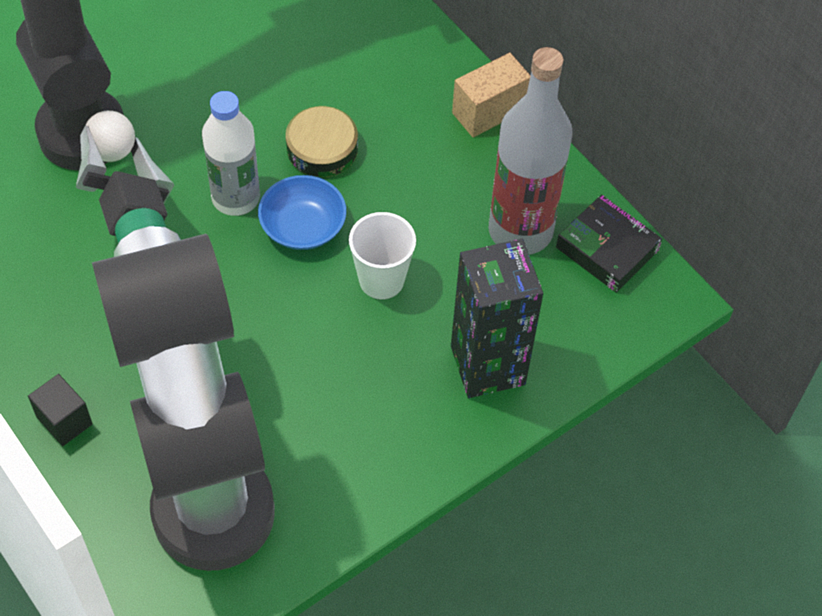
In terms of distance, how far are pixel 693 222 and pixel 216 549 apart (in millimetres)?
976

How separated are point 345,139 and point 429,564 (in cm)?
70.6

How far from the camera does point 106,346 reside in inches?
66.40

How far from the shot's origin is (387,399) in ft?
5.453

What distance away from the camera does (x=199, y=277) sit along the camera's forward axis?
4.332 feet

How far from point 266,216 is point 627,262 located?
1.364 ft

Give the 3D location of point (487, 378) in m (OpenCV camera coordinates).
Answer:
(0.082, 0.076, 1.637)

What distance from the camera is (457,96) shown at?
1827 millimetres

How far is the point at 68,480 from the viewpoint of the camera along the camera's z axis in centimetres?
160.4

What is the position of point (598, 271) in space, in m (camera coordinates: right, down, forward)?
(0.212, -0.041, 1.736)

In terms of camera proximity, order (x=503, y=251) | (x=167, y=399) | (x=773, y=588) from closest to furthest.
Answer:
(x=167, y=399) < (x=503, y=251) < (x=773, y=588)

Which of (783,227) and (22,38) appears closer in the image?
(22,38)

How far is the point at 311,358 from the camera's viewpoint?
1.686 meters

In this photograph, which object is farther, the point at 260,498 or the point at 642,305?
the point at 642,305

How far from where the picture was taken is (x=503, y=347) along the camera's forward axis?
158.6 cm

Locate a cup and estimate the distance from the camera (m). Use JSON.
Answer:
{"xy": [382, 249], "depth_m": 1.731}

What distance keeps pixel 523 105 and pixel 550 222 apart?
18.8 centimetres

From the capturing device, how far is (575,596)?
2.187 metres
